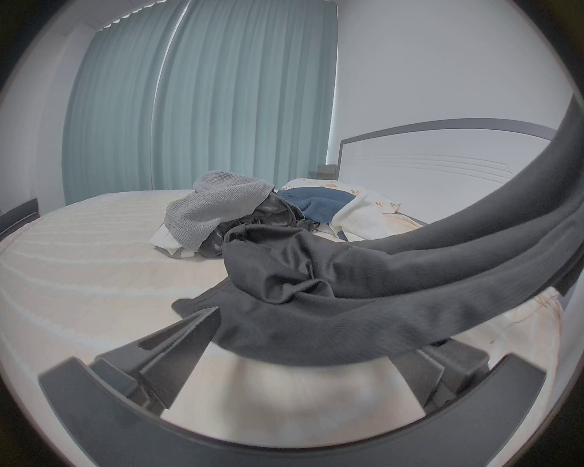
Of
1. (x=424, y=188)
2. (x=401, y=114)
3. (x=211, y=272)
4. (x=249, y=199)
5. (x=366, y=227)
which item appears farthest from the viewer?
(x=401, y=114)

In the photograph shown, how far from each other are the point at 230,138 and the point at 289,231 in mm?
1396

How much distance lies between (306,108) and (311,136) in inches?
10.91

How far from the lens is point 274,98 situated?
45.27 inches

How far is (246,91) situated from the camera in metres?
1.07

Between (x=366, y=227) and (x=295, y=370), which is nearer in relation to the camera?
(x=295, y=370)

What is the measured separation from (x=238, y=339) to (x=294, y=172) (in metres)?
1.55

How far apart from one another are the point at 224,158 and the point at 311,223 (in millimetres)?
1276

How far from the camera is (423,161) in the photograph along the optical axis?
1.647 feet

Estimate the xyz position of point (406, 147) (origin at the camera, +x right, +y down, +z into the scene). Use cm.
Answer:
(53.6, -39.5, 57.3)

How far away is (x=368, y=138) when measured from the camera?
0.82m

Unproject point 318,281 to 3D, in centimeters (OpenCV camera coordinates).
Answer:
(2.6, 4.7, 14.9)

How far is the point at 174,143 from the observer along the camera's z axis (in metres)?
1.09

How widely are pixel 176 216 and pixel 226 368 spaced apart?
0.20 m

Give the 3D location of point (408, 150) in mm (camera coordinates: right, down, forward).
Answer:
(536, -380, 564)

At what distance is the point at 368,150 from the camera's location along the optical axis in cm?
83.0

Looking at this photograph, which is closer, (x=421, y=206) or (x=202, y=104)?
(x=421, y=206)

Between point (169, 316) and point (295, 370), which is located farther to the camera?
point (169, 316)

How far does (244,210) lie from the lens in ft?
0.93

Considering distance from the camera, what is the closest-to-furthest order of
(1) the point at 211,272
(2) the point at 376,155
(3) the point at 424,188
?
(1) the point at 211,272 → (3) the point at 424,188 → (2) the point at 376,155

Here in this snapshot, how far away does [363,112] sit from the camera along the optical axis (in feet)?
2.81

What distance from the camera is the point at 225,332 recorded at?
0.376ft

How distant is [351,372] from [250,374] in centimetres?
7.8
